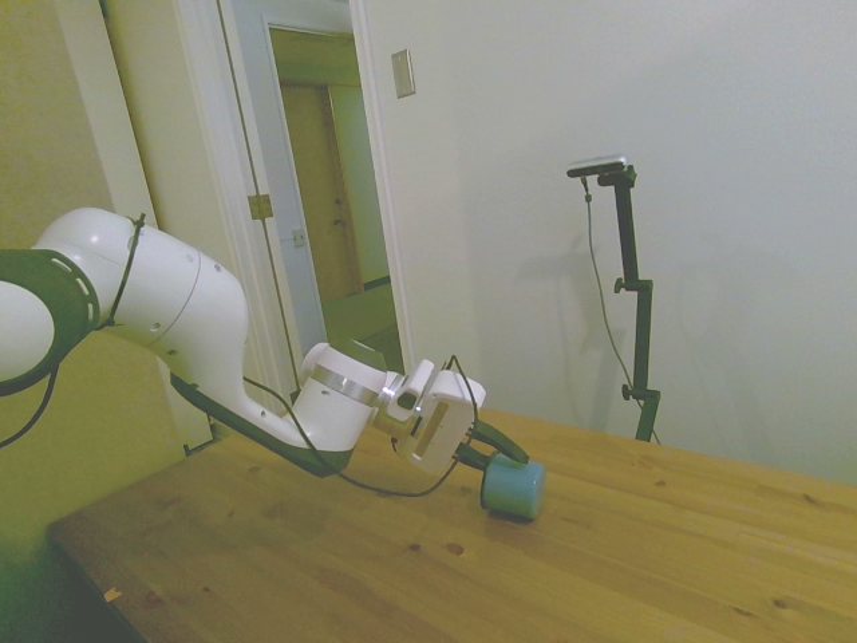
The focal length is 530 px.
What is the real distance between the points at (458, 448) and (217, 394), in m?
0.373
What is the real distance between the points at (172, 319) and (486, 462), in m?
0.486
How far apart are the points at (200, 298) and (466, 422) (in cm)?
39.2
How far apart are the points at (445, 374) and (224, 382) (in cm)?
29.7
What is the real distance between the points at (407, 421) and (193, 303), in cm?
34.9
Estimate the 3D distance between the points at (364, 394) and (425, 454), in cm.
19.2
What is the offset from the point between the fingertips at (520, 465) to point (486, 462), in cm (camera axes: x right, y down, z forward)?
-4.8, -0.1, 1.1
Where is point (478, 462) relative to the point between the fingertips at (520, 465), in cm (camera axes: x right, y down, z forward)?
-6.0, -0.1, 1.1
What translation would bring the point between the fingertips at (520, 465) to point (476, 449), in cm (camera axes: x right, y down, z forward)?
-6.3, -1.8, 2.2
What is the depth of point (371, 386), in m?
0.673
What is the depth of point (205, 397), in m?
0.548
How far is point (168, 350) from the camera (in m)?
0.511
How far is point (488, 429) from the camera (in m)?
0.754
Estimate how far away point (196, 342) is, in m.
0.511
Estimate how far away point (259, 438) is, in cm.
60.1
